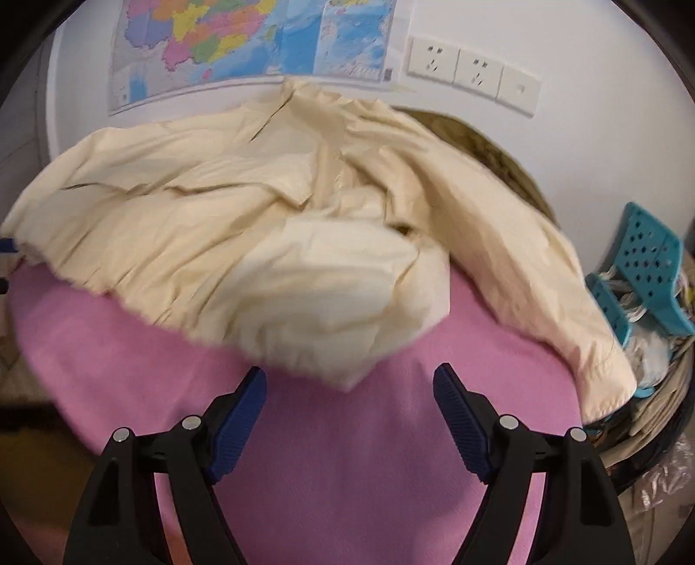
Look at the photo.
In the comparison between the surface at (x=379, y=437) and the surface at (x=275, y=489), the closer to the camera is the surface at (x=275, y=489).
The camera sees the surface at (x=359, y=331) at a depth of 0.136 m.
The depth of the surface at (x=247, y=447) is 0.106 m.
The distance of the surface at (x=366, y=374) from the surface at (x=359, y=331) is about 0.026 m.
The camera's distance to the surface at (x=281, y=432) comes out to 0.114 m.
